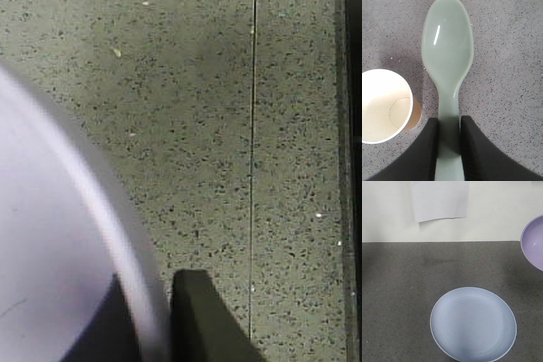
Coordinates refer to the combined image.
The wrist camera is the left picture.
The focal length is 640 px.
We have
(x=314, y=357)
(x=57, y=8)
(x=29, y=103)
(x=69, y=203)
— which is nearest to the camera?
(x=29, y=103)

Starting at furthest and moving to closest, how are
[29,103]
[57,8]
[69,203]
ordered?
[57,8] → [69,203] → [29,103]

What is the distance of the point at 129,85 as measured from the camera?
1.329 feet

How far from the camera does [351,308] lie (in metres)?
0.358

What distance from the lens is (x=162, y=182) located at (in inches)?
15.05

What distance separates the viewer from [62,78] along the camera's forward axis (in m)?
0.407

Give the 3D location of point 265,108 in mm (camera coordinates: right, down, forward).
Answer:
(53, -45, 400)

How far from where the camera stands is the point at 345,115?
39.8 centimetres

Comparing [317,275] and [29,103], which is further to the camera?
[317,275]

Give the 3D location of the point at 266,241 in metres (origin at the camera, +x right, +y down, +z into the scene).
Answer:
(0.049, 0.035, 0.370)

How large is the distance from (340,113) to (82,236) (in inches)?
11.70

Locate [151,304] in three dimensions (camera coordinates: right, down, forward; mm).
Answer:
(-4, 19, 98)

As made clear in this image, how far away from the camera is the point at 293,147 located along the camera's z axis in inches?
15.39

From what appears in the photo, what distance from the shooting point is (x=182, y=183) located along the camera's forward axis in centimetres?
38.2

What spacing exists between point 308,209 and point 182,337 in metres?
0.292

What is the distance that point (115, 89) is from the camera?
1.325 feet

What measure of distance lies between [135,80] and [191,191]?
8.2cm

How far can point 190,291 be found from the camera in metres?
0.106

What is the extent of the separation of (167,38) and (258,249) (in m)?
0.150

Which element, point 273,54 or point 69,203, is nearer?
point 69,203

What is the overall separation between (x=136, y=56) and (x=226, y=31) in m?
0.061

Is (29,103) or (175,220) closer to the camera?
(29,103)
